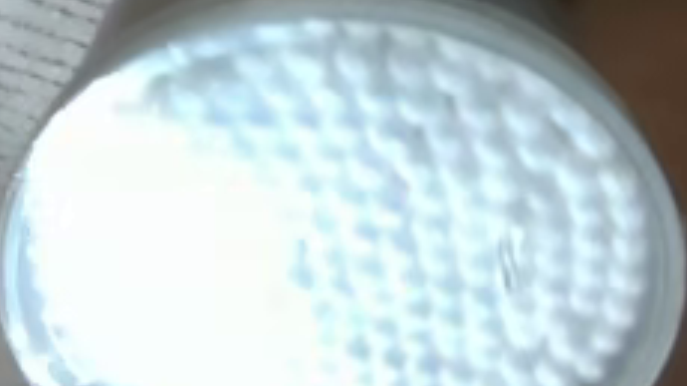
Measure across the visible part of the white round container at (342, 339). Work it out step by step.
Physical span ≈ 7.6 cm
Edges: (28, 379), (574, 56)
Span in the image = √((574 − 28)² + (379 − 56)²) = 634 px
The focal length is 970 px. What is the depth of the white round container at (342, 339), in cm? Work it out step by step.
Distance from the camera = focal length × physical span ÷ span in the image = 970 × 7.6 ÷ 634 = 11.6 cm
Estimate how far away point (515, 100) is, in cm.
10.1
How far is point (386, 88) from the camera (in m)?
0.100
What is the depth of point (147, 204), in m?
0.108
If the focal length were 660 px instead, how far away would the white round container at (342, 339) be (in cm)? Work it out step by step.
Distance from the camera = focal length × physical span ÷ span in the image = 660 × 7.6 ÷ 634 = 7.9 cm
